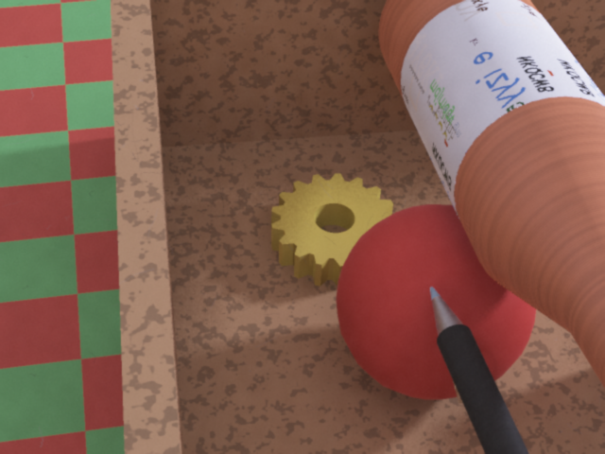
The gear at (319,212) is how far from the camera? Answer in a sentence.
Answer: The depth of the gear at (319,212) is 47.4 cm.
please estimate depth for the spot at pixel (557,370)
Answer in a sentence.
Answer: From the lens, the spot at pixel (557,370) is about 43.6 cm away.
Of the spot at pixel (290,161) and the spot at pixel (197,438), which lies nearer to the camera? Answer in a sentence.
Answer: Measured from the camera, the closer of the spot at pixel (290,161) and the spot at pixel (197,438) is the spot at pixel (197,438).
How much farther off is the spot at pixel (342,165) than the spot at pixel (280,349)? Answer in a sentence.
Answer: The distance from the camera to the spot at pixel (342,165) minus the distance to the spot at pixel (280,349) comes out to 7.0 cm.
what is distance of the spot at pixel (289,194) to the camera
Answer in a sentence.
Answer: Along the camera's viewing axis, the spot at pixel (289,194) is 47.6 cm out.
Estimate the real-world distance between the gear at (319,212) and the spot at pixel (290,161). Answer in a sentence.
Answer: Taking depth into account, the gear at (319,212) and the spot at pixel (290,161) are 4.4 cm apart.
